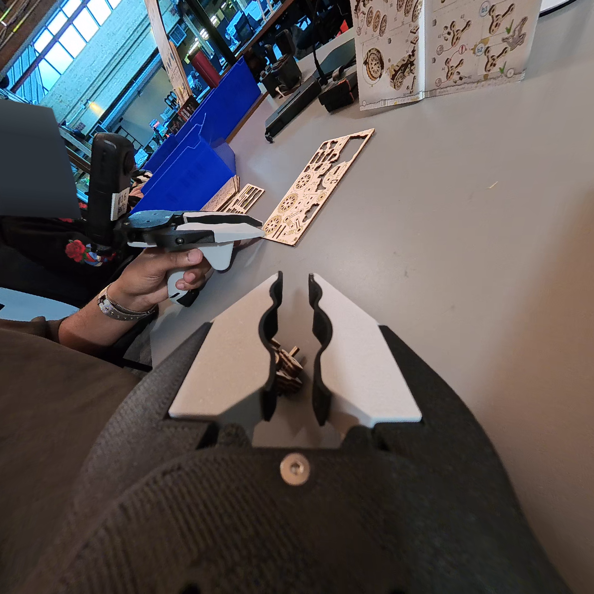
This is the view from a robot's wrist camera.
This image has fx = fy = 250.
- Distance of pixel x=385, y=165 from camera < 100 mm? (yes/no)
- no
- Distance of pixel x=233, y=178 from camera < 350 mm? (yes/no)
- no
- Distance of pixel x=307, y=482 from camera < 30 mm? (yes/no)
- no
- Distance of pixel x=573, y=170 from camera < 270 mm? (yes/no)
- yes
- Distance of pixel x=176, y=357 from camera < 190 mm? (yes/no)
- yes
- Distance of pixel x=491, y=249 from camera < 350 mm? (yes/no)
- yes
